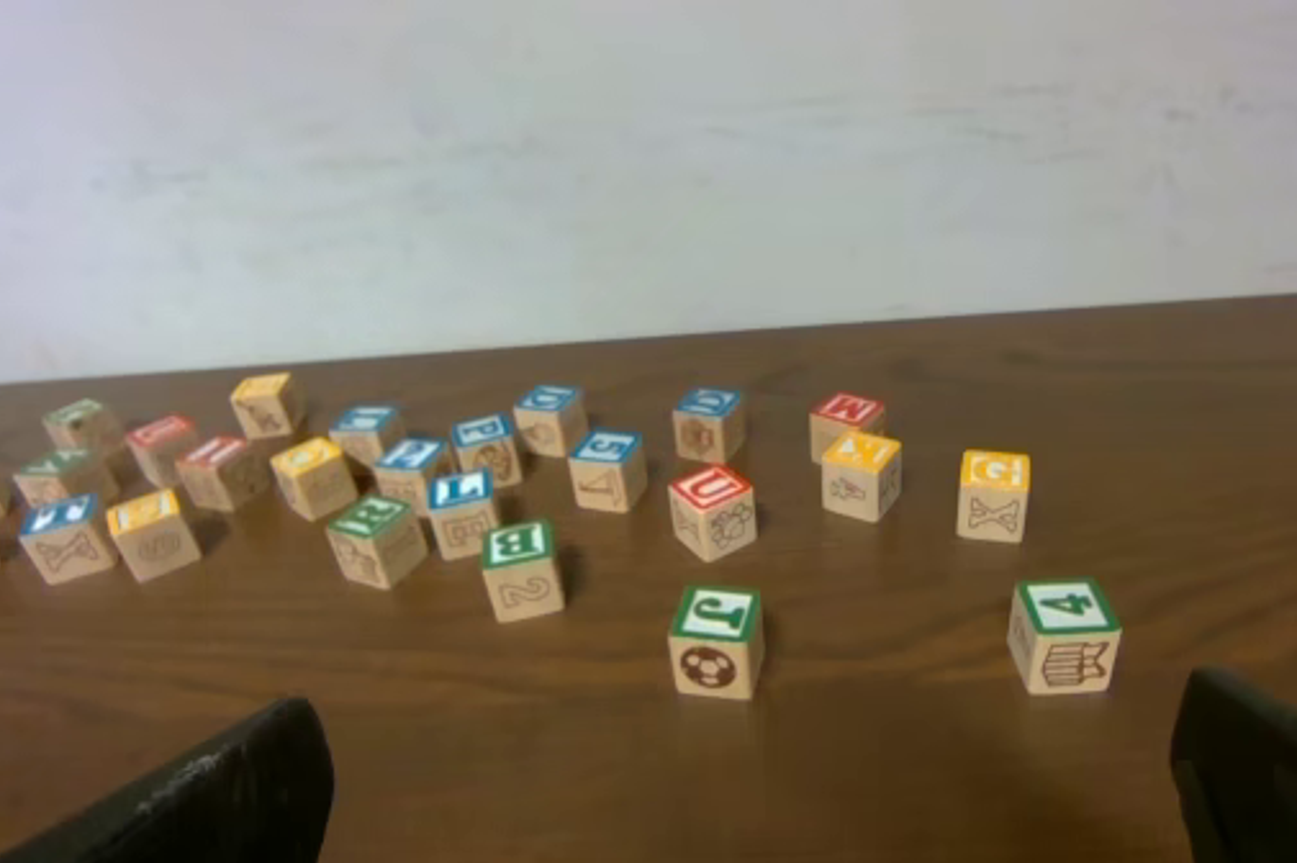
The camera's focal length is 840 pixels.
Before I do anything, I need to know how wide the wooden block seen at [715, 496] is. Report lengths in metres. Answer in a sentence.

The physical width of the wooden block seen at [715, 496] comes out to 0.043 m.

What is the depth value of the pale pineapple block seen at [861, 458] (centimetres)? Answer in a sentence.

Relative to the camera, the pale pineapple block seen at [861, 458] sits at a depth of 40.2 cm.

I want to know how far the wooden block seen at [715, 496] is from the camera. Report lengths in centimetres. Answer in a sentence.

From where the picture was taken, the wooden block seen at [715, 496] is about 38.4 cm away.

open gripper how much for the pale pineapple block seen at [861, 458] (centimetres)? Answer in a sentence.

In reality, the pale pineapple block seen at [861, 458] is 3.7 cm wide.

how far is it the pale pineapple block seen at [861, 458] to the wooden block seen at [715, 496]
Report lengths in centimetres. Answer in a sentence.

The straight-line distance between the pale pineapple block seen at [861, 458] and the wooden block seen at [715, 496] is 7.4 cm.

